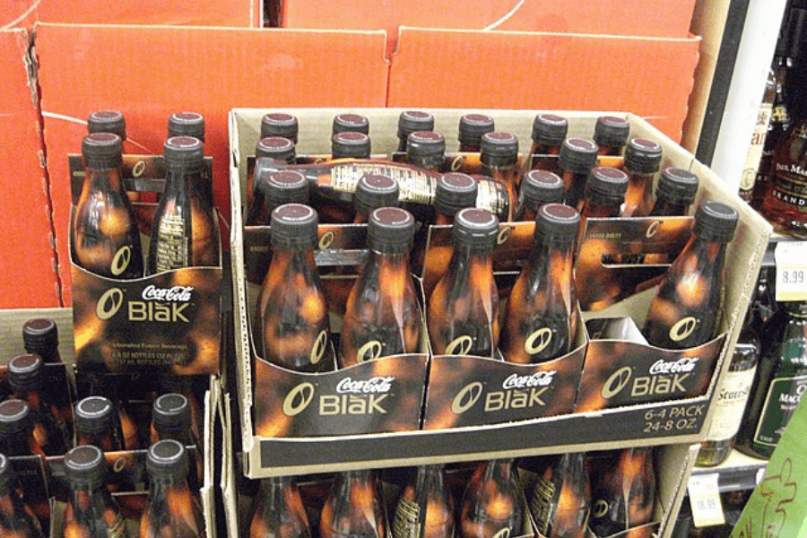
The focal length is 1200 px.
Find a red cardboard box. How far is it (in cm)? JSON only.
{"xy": [187, 85], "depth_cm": 103.8}
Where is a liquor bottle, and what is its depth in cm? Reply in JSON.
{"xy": [733, 394], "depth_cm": 119.9}
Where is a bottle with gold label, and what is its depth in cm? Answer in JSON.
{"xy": [294, 297], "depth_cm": 88.6}
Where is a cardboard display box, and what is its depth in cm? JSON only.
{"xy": [481, 436], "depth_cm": 91.7}
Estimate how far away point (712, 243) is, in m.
0.933
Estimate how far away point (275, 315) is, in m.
0.895
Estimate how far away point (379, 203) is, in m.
0.888
